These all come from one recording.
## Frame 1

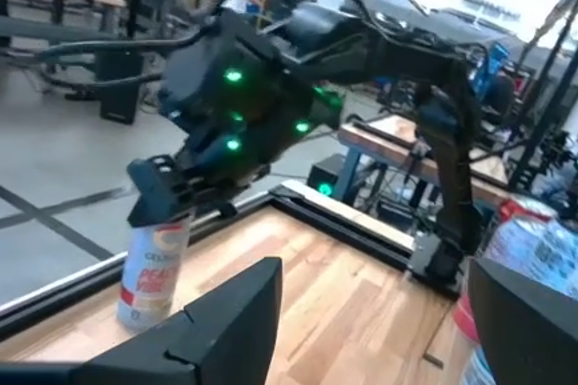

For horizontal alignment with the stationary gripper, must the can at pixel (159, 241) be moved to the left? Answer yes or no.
no
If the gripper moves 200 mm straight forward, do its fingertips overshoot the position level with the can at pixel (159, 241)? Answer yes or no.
no
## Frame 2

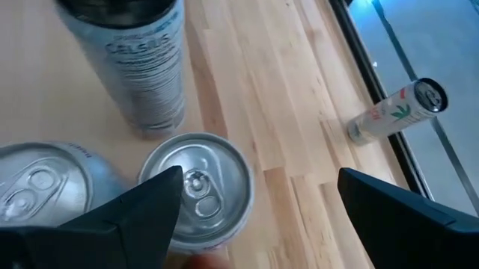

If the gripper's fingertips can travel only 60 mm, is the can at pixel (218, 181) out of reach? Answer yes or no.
no
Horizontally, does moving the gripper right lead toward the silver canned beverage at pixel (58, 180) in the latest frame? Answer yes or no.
no
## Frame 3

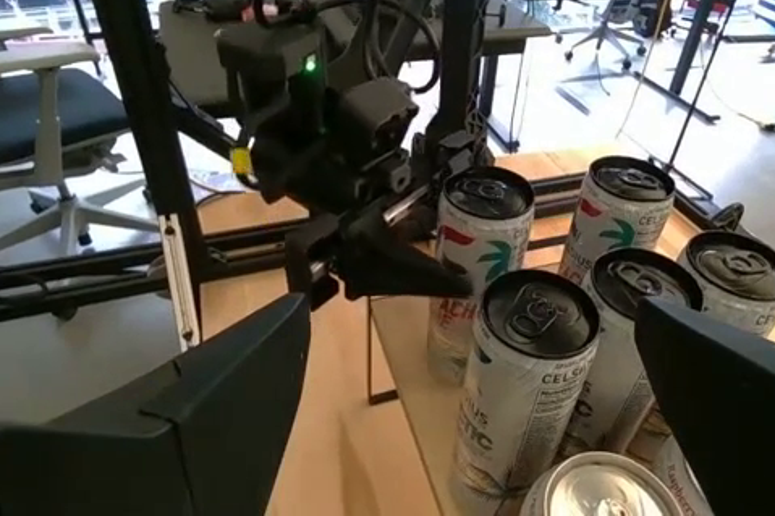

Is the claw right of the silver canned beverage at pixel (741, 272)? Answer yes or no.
no
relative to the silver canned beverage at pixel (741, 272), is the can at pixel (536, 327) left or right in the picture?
left
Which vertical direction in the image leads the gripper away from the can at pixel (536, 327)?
up
